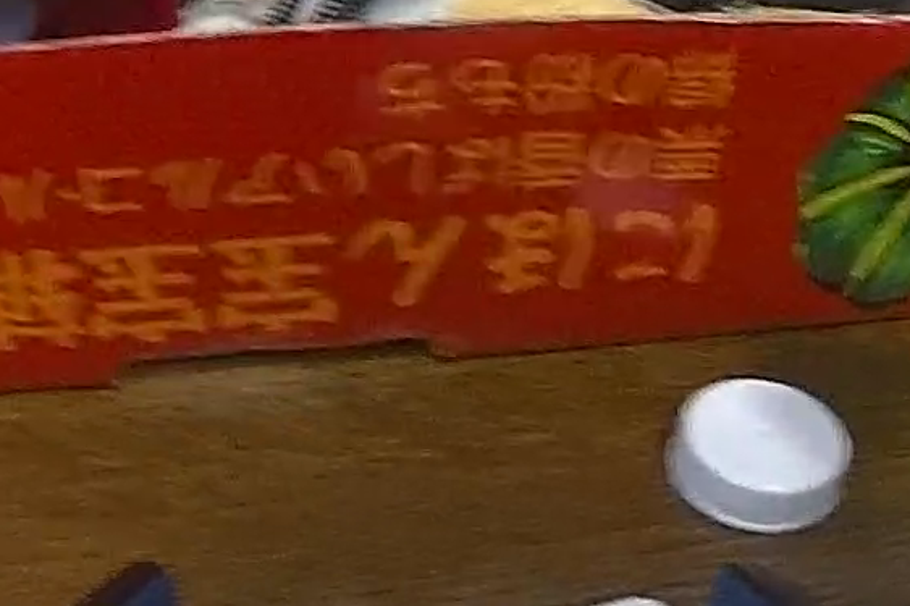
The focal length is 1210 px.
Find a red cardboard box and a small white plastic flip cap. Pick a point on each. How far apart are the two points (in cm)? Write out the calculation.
Red cardboard box: at (12, 217), depth ≈ 18.7 cm
Small white plastic flip cap: at (757, 458), depth ≈ 19.8 cm
Gap in the image plane ≈ 12.9 cm
Depth gap = 19.8 − 18.7 = 1.1 cm
Distance = √(gap in the image plane² + depth gap²) = √(12.9² + 1.1²) = 12.9 cm
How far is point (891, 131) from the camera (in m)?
0.21
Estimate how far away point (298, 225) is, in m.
0.20
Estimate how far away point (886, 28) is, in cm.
19.7
